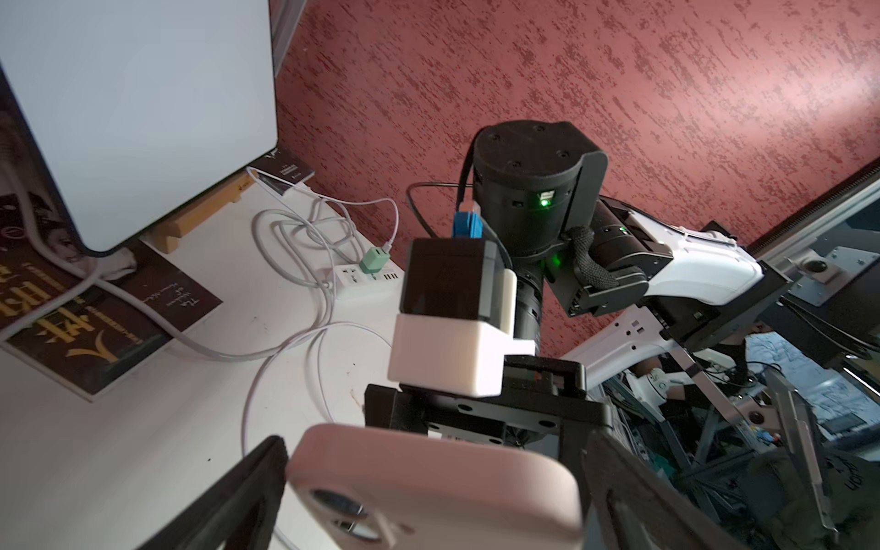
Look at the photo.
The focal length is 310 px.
Straight-line range from the fingertips to the pink phone at (428, 481): 2.5 cm.
In the pointing direction, the distance still to close between the jaws and the dark sheet at (110, 328) is 18.3 cm.
Relative to the end effector, the dark sheet at (110, 328) falls on the left.
